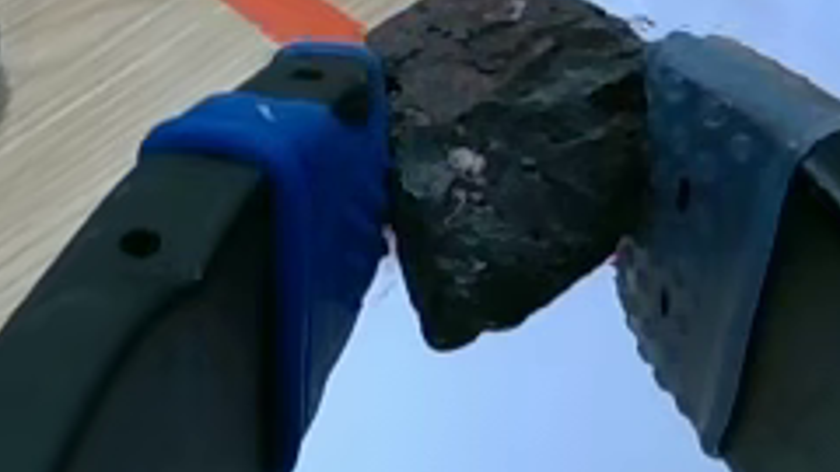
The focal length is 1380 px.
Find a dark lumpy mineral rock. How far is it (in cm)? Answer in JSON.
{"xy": [519, 82], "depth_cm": 13.1}
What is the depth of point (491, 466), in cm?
28.4
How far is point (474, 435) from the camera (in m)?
0.289
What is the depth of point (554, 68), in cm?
13.1
